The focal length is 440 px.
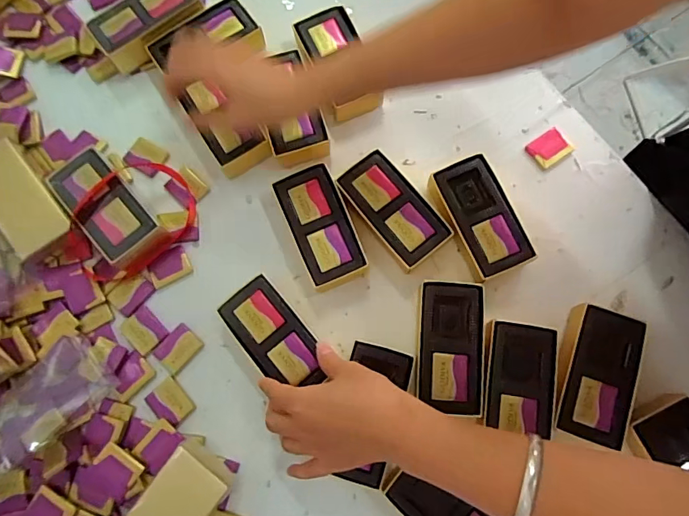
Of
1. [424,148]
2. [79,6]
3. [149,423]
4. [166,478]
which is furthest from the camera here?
[79,6]

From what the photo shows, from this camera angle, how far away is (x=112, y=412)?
0.402 meters

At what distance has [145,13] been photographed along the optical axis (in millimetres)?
472

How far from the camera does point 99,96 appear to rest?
49.6cm

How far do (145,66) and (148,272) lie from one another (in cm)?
23.7

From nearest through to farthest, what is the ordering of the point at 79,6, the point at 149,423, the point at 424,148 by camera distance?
the point at 149,423
the point at 424,148
the point at 79,6

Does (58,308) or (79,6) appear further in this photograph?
(79,6)

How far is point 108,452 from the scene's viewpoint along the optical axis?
380 mm

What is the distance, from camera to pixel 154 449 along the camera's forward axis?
39.0 centimetres

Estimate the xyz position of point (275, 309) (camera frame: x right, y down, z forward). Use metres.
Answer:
(-0.063, 0.048, 0.400)

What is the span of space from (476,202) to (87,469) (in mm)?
423

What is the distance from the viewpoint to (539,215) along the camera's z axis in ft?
1.453

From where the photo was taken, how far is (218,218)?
45.3 cm

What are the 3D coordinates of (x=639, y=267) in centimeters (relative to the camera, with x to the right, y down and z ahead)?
(28.8, 1.0, 42.7)

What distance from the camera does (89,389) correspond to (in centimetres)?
41.0

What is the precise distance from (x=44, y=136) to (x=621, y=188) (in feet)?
2.008

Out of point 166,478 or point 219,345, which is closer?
point 166,478

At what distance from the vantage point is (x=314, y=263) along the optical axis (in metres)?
0.410

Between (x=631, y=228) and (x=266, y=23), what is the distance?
0.453 metres

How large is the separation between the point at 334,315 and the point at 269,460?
145mm

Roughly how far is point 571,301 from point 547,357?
0.071 meters

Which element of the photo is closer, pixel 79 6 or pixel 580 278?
pixel 580 278

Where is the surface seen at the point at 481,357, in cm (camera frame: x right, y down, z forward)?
(12.2, 8.9, 38.9)
